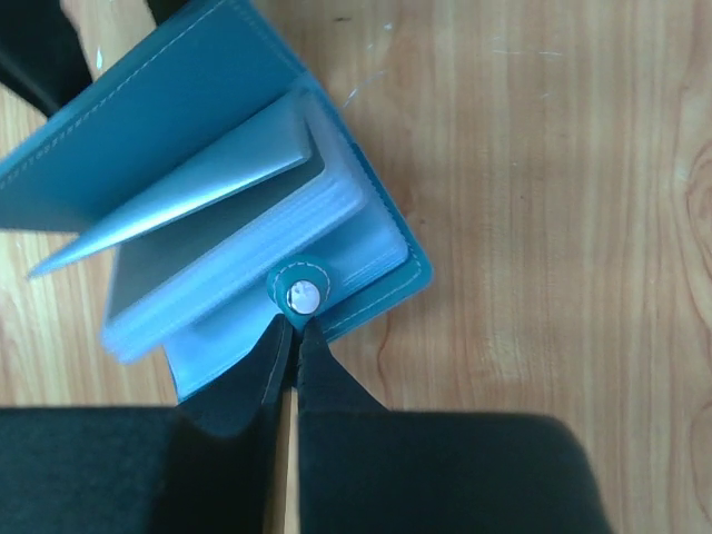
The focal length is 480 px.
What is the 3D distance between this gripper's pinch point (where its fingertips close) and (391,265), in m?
0.04

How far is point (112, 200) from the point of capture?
0.15 m

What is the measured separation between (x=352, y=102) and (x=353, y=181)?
0.199 feet

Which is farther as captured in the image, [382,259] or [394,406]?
[394,406]

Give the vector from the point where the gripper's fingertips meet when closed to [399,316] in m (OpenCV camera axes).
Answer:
(0.035, 0.000, 0.036)

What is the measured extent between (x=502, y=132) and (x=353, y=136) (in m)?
0.05

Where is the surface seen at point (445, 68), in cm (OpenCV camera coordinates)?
(3.1, -7.0, 17.1)

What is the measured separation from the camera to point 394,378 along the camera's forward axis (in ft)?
0.61

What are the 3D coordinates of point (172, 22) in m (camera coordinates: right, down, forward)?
(-0.043, -0.057, 0.108)

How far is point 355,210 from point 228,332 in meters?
0.06

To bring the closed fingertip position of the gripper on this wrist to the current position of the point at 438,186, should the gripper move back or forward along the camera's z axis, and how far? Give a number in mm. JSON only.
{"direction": "forward", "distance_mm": 28}

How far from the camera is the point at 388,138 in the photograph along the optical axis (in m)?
0.18

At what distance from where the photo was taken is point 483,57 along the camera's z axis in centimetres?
16.9

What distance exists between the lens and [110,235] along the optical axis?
134mm

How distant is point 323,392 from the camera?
8.6cm

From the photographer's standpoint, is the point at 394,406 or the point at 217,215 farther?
the point at 394,406

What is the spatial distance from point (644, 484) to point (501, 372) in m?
0.06

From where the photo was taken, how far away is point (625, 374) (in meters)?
0.17

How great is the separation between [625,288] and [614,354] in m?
0.02

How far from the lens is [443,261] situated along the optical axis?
0.18 metres

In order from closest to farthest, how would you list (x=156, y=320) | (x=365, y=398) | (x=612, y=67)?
1. (x=365, y=398)
2. (x=156, y=320)
3. (x=612, y=67)

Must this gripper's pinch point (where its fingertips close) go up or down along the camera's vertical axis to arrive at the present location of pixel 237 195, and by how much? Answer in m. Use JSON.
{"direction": "up", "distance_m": 0.040}

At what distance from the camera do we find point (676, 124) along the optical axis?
0.16 meters

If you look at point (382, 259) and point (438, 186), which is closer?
point (382, 259)

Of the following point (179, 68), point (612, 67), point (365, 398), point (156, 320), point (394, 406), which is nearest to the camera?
point (365, 398)

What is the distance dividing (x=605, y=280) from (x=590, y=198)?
0.03 metres

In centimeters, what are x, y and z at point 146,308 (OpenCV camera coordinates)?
(-6.3, 1.3, 14.0)
